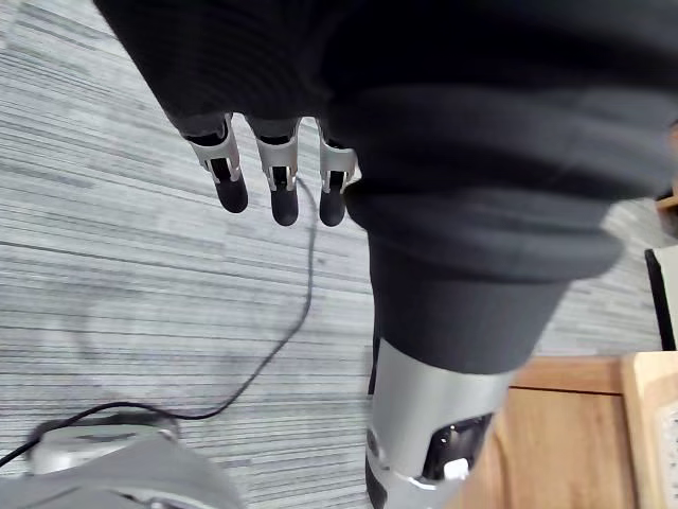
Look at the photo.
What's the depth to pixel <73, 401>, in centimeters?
Roughly 43.5 cm
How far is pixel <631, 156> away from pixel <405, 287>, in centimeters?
Roughly 4.0 cm
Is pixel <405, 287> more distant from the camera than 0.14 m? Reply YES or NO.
NO
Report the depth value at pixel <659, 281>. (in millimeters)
Roughly 1397 mm
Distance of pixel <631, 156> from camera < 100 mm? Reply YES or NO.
YES
